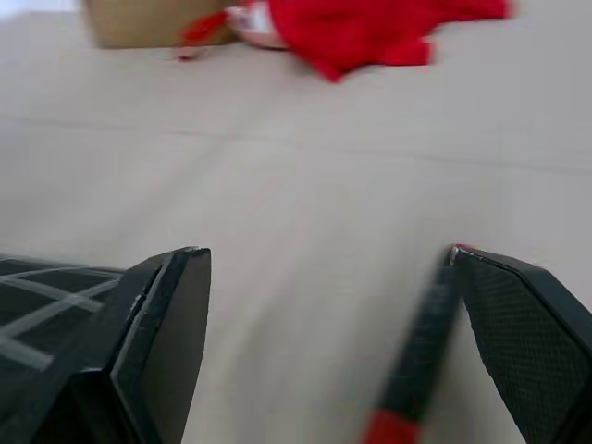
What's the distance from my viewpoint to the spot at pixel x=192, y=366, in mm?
about 78mm

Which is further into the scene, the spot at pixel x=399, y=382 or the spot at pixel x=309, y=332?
the spot at pixel x=309, y=332

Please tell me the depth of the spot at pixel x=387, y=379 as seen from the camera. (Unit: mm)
about 151mm

